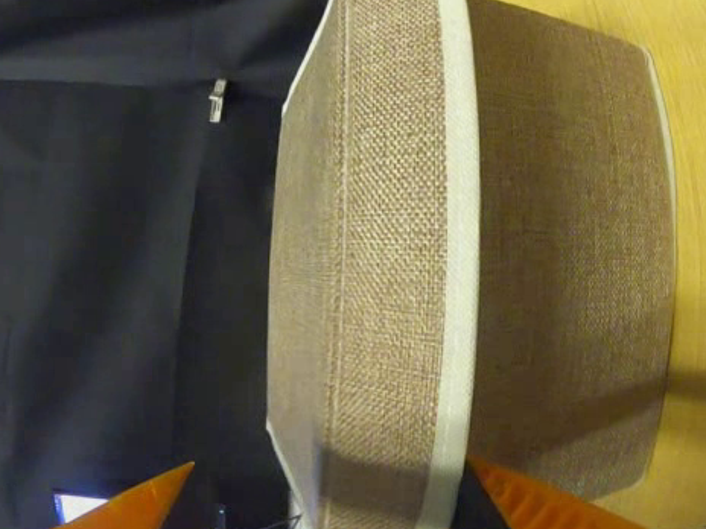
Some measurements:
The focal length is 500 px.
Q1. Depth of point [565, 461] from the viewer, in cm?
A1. I'd say 19.7cm.

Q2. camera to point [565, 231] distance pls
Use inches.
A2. The depth is 7.8in.

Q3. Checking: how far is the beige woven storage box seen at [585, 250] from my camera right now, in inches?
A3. Around 7.9in.

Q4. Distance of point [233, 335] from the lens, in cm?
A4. Maybe 103.4cm.

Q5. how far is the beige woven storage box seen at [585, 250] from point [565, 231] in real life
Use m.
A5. Best guess: 0.015m.

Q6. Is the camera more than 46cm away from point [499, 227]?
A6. nope

